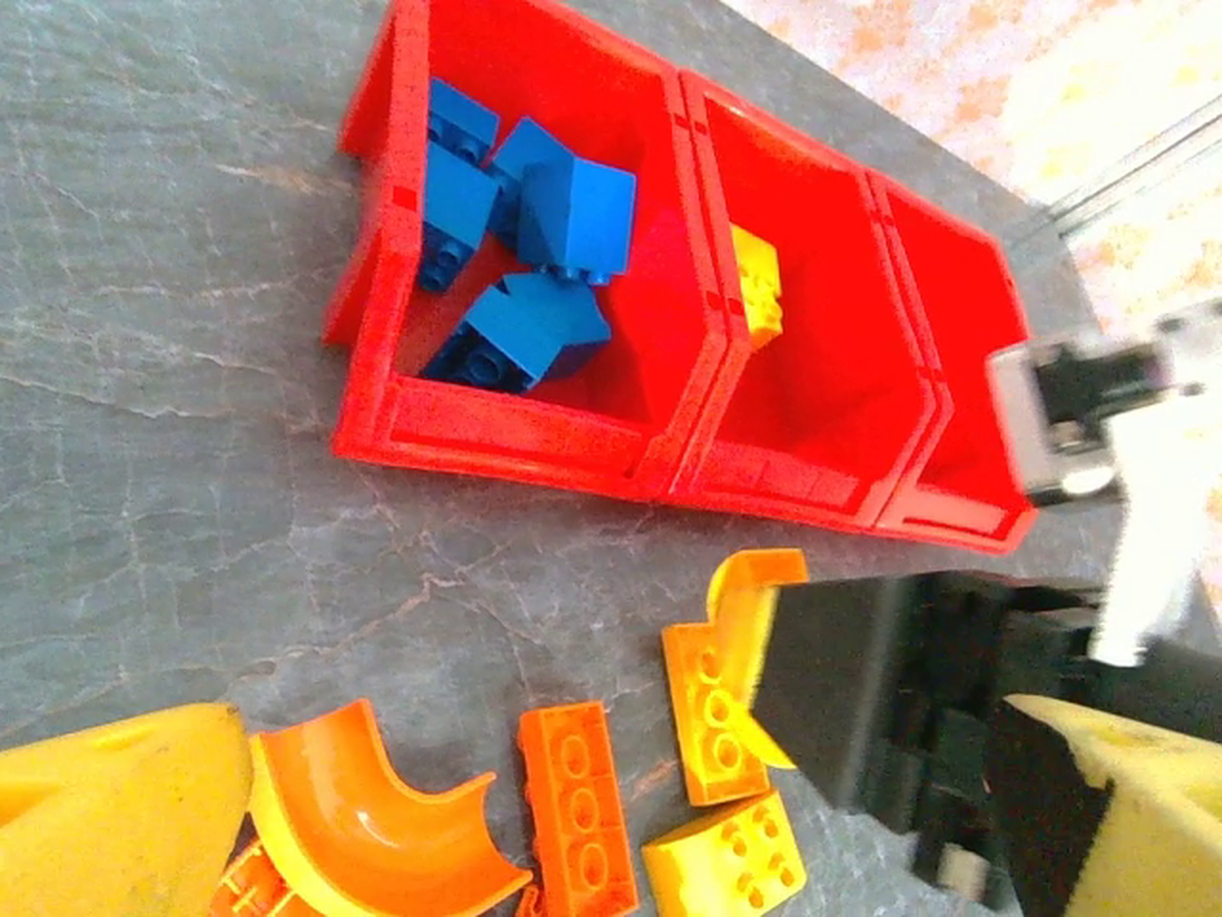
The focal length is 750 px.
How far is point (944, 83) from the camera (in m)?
0.658
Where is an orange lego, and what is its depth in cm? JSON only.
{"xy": [583, 854], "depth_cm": 22.6}
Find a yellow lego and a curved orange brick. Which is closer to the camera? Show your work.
Yellow lego: pixel (732, 864), depth ≈ 25.0 cm
Curved orange brick: pixel (358, 841), depth ≈ 19.4 cm
Depths: 19.4 < 25.0
Closer: curved orange brick
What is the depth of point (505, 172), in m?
0.299
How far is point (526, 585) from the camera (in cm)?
27.2
